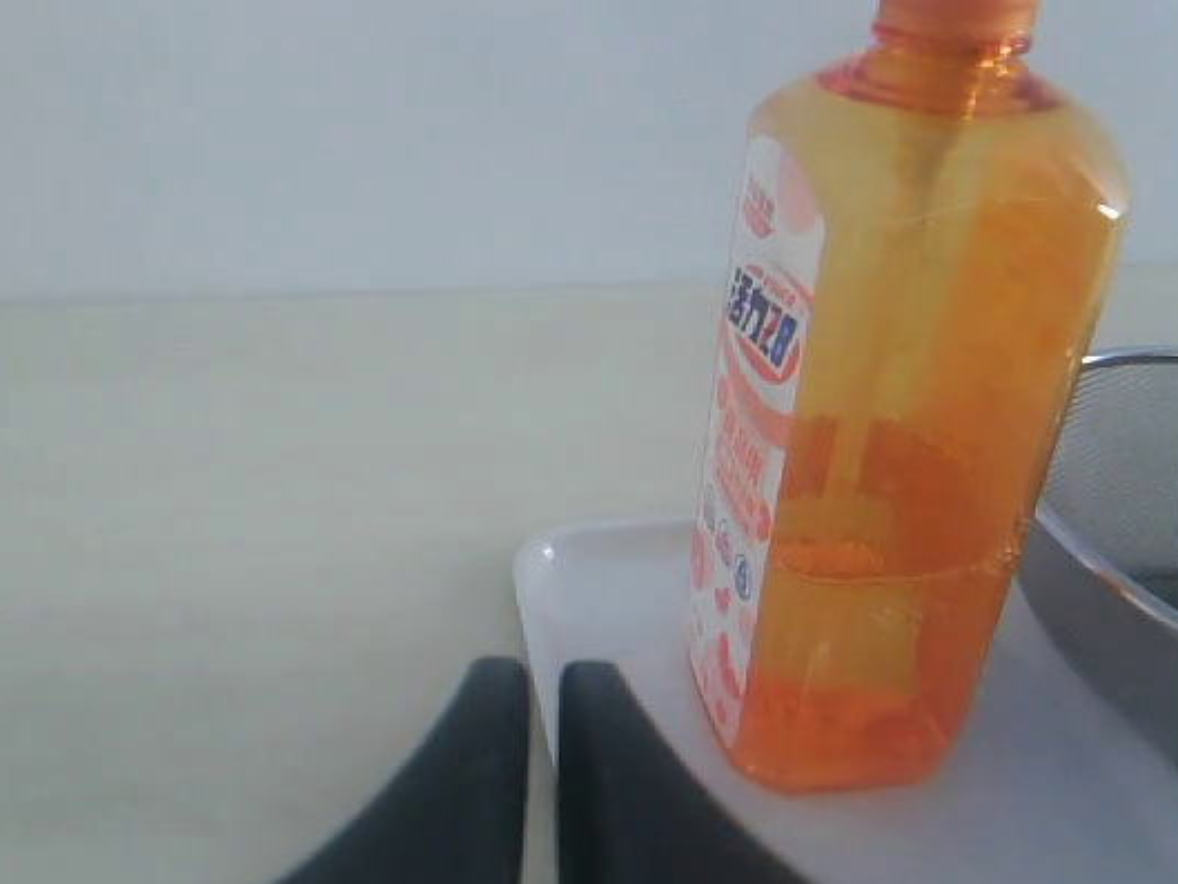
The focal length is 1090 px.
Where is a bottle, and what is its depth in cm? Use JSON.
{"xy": [929, 223], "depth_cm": 25.0}
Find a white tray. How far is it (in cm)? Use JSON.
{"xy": [1063, 867], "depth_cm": 33.3}
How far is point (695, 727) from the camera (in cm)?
37.7
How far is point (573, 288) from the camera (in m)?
0.698
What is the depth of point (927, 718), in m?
0.340
